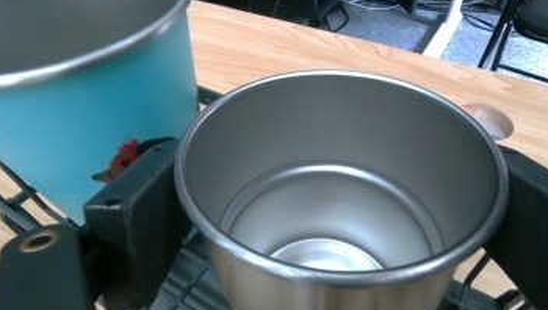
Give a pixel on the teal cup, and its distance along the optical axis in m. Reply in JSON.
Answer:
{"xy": [79, 111], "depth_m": 0.092}

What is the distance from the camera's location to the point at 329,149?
12.0 centimetres

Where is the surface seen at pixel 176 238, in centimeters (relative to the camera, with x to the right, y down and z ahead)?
(-2.3, 2.0, 8.4)

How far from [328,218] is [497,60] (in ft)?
4.158

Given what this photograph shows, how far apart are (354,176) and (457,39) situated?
5.653 feet

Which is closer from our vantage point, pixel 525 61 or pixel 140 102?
pixel 140 102

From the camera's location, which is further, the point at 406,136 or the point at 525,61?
the point at 525,61

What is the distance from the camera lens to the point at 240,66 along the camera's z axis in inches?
14.38

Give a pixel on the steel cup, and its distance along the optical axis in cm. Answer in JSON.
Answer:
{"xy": [337, 190], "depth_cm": 12.5}

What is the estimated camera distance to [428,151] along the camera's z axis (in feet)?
0.318

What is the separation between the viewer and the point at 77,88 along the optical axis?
8.7 cm

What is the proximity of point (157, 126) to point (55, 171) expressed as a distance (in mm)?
32

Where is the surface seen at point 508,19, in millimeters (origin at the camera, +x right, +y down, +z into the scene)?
(604, -349, 826)

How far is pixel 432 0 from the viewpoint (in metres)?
1.772

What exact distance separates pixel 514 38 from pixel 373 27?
0.652 metres

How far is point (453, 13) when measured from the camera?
1.554 m

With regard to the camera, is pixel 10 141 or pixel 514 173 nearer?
pixel 514 173

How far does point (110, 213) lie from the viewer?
0.062 metres

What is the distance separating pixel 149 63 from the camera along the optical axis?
0.319 ft
